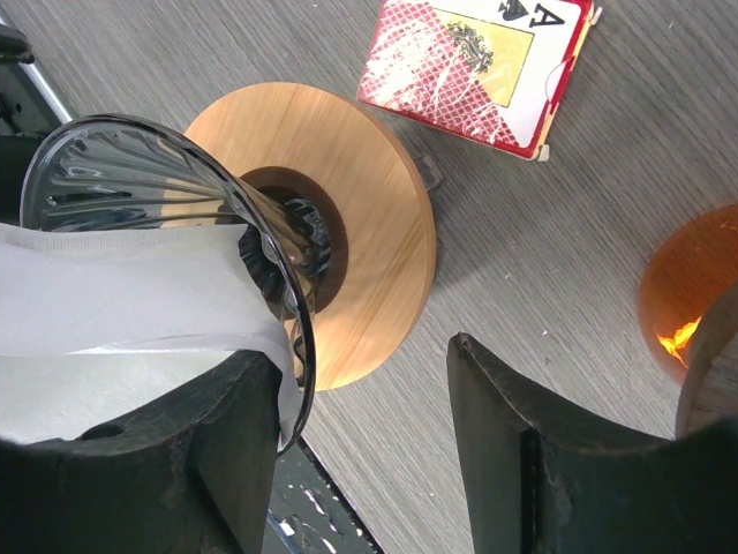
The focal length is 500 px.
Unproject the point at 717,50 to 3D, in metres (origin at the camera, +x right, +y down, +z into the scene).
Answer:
(0.143, -0.093, 0.200)

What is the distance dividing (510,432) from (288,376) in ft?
0.229

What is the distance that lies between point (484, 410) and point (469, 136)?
15.9 centimetres

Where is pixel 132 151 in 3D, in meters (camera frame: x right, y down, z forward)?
(-0.068, -0.036, 0.144)

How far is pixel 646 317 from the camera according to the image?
23.0 cm

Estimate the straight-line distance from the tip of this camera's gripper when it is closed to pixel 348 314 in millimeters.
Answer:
41

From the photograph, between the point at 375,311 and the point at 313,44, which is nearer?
the point at 375,311

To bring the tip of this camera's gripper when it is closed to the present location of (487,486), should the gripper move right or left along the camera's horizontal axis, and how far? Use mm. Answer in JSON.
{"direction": "right", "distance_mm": 24}

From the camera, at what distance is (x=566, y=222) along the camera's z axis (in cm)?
23.8

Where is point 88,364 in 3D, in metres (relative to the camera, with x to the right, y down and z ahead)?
(-0.078, 0.024, 0.140)

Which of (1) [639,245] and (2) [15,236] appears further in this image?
(1) [639,245]

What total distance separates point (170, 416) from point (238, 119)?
138 mm

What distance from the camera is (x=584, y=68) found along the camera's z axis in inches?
8.71

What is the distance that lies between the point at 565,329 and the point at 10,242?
231 millimetres

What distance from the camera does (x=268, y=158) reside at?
19.0cm

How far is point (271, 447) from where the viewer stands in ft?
0.409

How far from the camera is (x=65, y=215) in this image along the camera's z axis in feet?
0.537

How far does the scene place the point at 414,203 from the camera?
0.169 m

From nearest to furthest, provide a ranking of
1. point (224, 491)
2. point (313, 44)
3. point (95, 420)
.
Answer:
point (224, 491)
point (95, 420)
point (313, 44)

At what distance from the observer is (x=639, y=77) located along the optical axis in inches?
8.40

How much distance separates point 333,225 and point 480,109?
0.093m

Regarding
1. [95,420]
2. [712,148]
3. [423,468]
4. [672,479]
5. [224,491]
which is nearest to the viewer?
[672,479]

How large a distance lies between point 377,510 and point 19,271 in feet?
0.837

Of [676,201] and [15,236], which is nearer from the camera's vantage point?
[15,236]

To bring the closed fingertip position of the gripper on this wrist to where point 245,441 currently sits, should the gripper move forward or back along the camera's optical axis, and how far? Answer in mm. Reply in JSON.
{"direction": "back", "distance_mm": 49}

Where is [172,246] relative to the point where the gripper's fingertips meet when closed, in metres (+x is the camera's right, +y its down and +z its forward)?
(-0.061, -0.029, 0.006)

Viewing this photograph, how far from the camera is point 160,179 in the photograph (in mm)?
156
